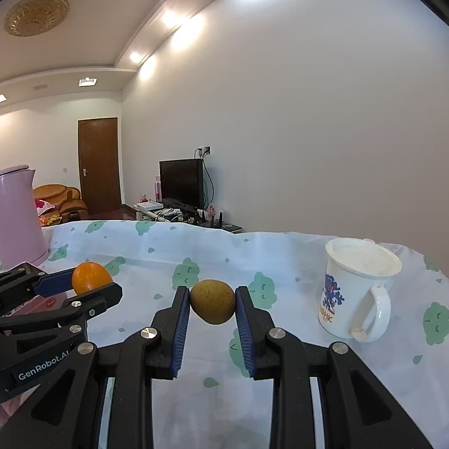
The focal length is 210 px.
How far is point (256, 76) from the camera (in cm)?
116.9
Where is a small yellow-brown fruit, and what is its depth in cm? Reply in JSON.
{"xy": [212, 298], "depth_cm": 11.0}
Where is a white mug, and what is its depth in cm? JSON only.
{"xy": [362, 268], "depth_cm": 16.7}
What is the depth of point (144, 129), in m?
2.76
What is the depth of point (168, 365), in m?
0.06
